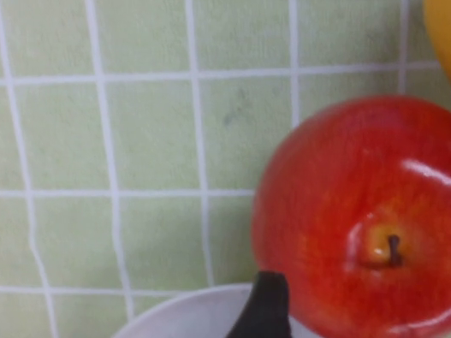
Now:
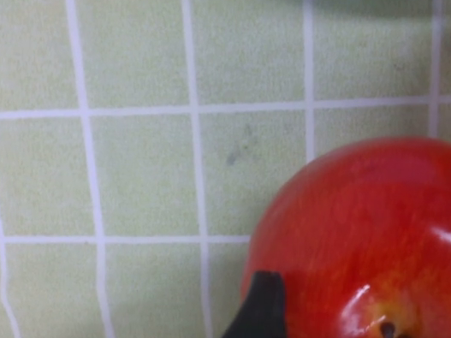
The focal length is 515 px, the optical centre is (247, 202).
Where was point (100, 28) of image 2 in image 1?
[112, 4]
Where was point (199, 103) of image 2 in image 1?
[199, 69]
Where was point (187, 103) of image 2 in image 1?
[188, 69]
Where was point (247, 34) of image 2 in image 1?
[240, 7]
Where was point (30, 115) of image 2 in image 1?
[53, 83]
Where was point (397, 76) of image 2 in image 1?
[372, 43]
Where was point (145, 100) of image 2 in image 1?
[152, 68]
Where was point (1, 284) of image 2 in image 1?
[29, 233]
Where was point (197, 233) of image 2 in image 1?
[198, 187]
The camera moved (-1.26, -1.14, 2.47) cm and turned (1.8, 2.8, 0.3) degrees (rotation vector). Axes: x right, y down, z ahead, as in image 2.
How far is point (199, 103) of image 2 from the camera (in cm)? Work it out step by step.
Same point in image 1: (199, 69)
Lens distortion: small
Corrected for the turn = (199, 69) rotated by (-1.8, -2.8, -0.3) degrees = (173, 86)
Parallax in x = 173 − 199 = -26 px
Pixels from centre = 173 − 247 = -74 px
Depth = (focal length × move right − pixels from centre × move ahead) / parallax = (515 × (-1.26) − (-74) × 2.47) / (-26) = (-648.9 − (-182.78)) / (-26) = -466.12 / (-26) = 17.9 cm
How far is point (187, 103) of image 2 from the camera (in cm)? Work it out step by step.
Same point in image 1: (188, 69)
Lens distortion: small
Corrected for the turn = (188, 69) rotated by (-1.8, -2.8, -0.3) degrees = (162, 86)
Parallax in x = 162 − 187 = -25 px
Pixels from centre = 162 − 247 = -85 px
Depth = (focal length × move right − pixels from centre × move ahead) / parallax = (515 × (-1.26) − (-85) × 2.47) / (-25) = (-648.9 − (-209.95)) / (-25) = -438.95 / (-25) = 17.6 cm
